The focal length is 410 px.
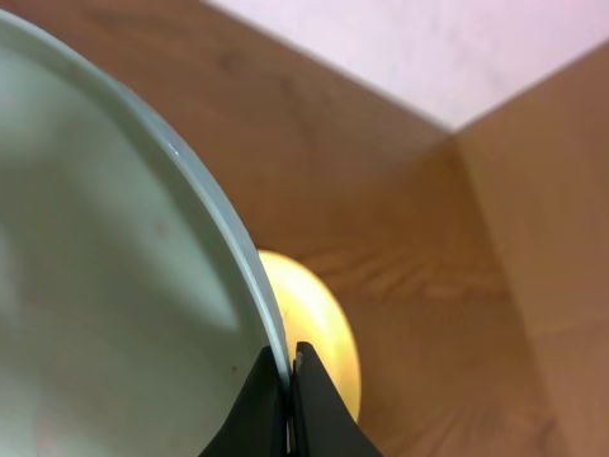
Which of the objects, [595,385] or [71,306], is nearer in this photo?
[71,306]

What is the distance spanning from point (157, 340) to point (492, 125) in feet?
2.722

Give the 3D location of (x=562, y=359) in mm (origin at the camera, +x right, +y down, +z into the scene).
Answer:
(403, 206, 670)

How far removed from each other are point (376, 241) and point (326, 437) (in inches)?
18.83

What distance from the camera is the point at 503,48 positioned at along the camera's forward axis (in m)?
0.668

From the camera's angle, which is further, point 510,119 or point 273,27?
point 510,119

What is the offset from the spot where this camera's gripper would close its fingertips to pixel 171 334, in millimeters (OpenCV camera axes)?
(-32, -3, 24)

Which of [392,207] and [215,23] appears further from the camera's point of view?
[392,207]

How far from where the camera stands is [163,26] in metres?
0.425

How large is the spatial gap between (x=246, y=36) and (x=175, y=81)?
0.526 feet

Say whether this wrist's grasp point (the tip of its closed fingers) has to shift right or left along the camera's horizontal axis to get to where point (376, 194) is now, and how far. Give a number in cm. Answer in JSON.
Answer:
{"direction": "right", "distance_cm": 10.4}

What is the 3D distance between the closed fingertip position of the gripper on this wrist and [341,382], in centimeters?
28.7

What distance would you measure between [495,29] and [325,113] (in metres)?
0.295

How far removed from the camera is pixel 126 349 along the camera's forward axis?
4.88 inches

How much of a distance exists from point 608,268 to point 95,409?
736 mm

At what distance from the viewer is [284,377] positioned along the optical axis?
0.255ft

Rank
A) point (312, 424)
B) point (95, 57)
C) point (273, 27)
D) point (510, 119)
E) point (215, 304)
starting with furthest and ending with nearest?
point (510, 119)
point (273, 27)
point (95, 57)
point (215, 304)
point (312, 424)

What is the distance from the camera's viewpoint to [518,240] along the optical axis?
743 millimetres

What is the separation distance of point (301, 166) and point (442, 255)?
0.276 meters

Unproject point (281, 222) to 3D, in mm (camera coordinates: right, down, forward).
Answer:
(-25, -6, 426)

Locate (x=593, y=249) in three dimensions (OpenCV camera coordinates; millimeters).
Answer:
(445, 32, 663)

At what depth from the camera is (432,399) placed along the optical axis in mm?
477

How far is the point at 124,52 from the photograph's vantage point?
37.5 cm

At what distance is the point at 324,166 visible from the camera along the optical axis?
0.519 meters

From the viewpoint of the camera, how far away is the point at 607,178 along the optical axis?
0.663 m

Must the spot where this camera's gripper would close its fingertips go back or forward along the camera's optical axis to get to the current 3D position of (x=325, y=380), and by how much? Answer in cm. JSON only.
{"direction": "back", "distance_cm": 2.0}

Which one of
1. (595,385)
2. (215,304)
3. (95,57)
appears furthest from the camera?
(595,385)
